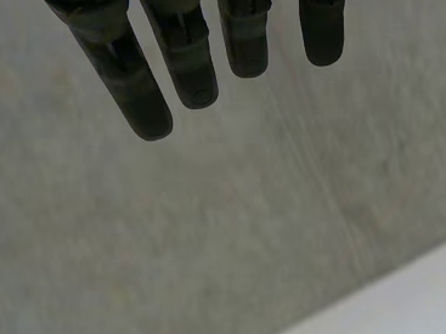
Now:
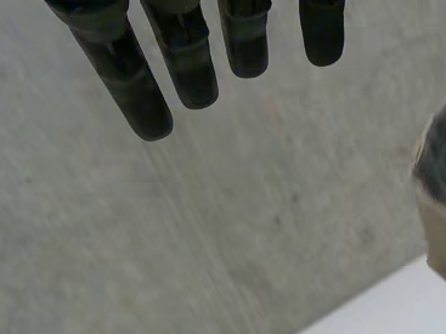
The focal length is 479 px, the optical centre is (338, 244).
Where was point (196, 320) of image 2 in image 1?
[311, 249]
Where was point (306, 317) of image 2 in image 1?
[407, 255]
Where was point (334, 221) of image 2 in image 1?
[436, 168]
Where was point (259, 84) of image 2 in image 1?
[373, 36]
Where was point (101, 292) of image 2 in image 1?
[235, 219]
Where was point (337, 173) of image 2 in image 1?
[440, 122]
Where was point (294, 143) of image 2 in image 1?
[402, 94]
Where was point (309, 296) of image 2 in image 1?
[410, 236]
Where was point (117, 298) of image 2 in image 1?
[248, 225]
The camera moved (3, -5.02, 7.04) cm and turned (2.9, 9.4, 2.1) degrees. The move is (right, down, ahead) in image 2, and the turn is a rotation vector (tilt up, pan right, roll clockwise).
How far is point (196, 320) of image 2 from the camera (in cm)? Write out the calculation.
Match in image 1: (311, 249)
Lens distortion: small
With the camera's turn undone = (311, 249) rotated by (-2.9, -9.4, -2.1) degrees = (231, 276)
Parallax in y = 276 - 320 = -44 px
Pixels from centre = 276 - 244 = 32 px
Depth = (focal length · move down - pixels from centre · move ahead) / parallax = (479 · (-5.02) - 32 · 7.04) / (-44) = (-2404.58 - 225.28) / (-44) = -2629.86 / (-44) = 59.8 cm
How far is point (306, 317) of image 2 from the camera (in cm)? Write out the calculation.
Match in image 1: (407, 255)
Lens distortion: small
With the camera's turn undone = (407, 255) rotated by (-2.9, -9.4, -2.1) degrees = (329, 278)
Parallax in y = 278 - 317 = -39 px
Pixels from centre = 278 - 244 = 34 px
Depth = (focal length · move down - pixels from centre · move ahead) / parallax = (479 · (-5.02) - 34 · 7.04) / (-39) = (-2404.58 - 239.36) / (-39) = -2643.94 / (-39) = 67.8 cm
